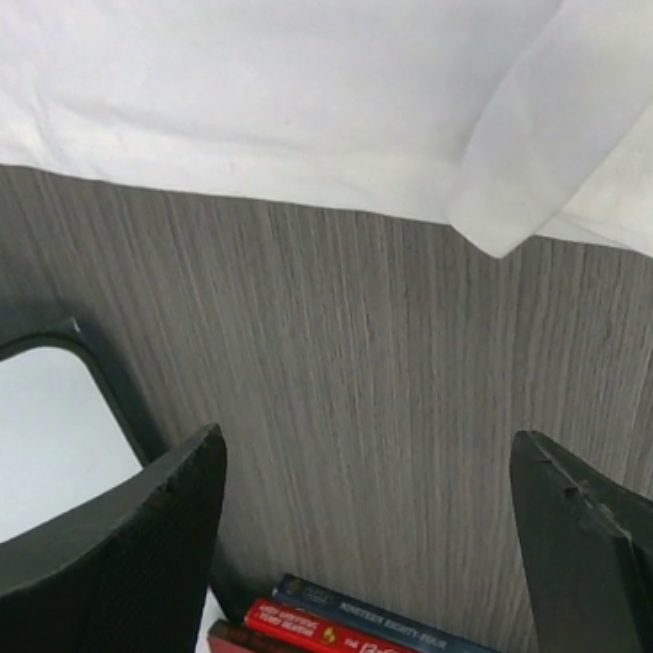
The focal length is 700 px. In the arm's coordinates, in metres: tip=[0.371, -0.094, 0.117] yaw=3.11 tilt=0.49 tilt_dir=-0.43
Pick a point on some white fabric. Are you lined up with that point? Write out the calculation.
White fabric: pixel (620, 34)
Spot straight below the gripper: (490, 268)
Gap right in the image ≈ 0.024 m
Gap up in the image ≈ 0.068 m
Image right, in the arm's axes = (cos(yaw), sin(yaw)) = (cos(3.11), sin(3.11)) = (-1.000, 0.032)
Image up, in the arm's axes = (-sin(yaw), cos(yaw)) = (-0.032, -1.000)
Move = gap right × image right + gap up × image up = 0.024 × (-1.000, 0.032) + 0.068 × (-0.032, -1.000) = (-0.026, -0.067) m
Target = tip + move = (0.371, -0.094) + (-0.026, -0.067) = (0.345, -0.161) m
Length of the move = √((-0.026)² + (-0.067)²) = 0.072 m
Lined up (within 0.02 m)? 0.072 ≥ 0.02, so no
